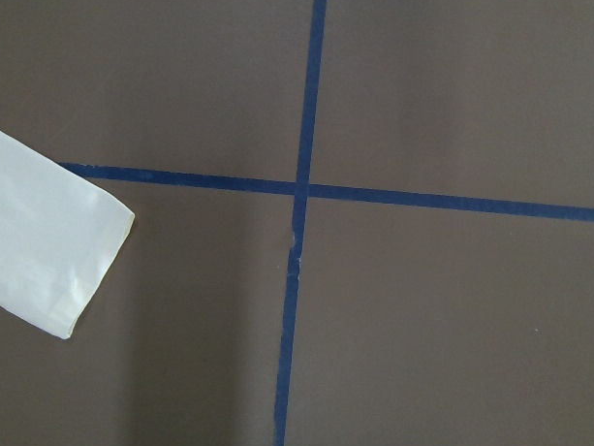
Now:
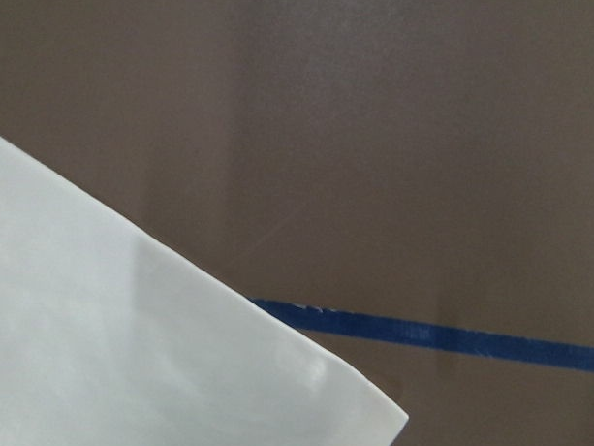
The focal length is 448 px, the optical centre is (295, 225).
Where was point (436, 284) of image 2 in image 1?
[153, 148]
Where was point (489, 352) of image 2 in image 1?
[183, 183]
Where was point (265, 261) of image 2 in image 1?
[63, 141]
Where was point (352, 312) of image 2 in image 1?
[110, 166]
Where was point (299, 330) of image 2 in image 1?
[83, 177]
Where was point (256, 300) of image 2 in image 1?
[59, 162]
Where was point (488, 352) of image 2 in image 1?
[183, 183]
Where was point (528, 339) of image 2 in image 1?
[204, 175]
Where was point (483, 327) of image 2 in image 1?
[179, 170]
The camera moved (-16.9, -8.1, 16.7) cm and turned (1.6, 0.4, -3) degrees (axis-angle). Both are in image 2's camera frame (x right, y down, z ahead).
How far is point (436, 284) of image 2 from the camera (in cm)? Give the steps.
Match in image 1: (153, 148)
Lens distortion: small
Corrected for the turn = (153, 148) rotated by (-1.6, -0.4, 3) degrees = (154, 153)
Shift in x = 154 - 436 = -282 px
Pixels from centre = 154 - 295 = -141 px
Depth = (focal length × move right - pixels from centre × move ahead) / shift = (448 × (-16.9) - (-141) × 16.7) / (-282) = (-7571.2 - (-2354.7)) / (-282) = -5216.5 / (-282) = 18.5 cm
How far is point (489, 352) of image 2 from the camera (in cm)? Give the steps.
Match in image 1: (183, 183)
Lens distortion: small
Corrected for the turn = (183, 183) rotated by (-1.6, -0.4, 3) degrees = (182, 190)
Shift in x = 182 - 489 = -307 px
Pixels from centre = 182 - 295 = -113 px
Depth = (focal length × move right - pixels from centre × move ahead) / shift = (448 × (-16.9) - (-113) × 16.7) / (-307) = (-7571.2 - (-1887.1)) / (-307) = -5684.1 / (-307) = 18.5 cm
